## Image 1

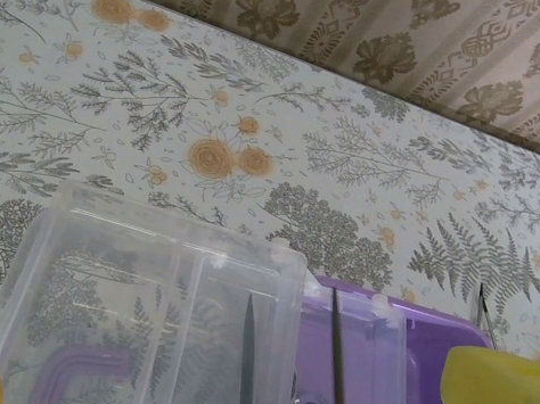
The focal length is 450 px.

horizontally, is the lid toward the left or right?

left

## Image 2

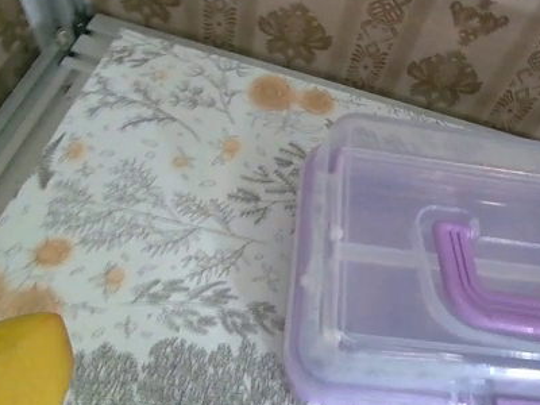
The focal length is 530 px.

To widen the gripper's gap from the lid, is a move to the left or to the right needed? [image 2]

left

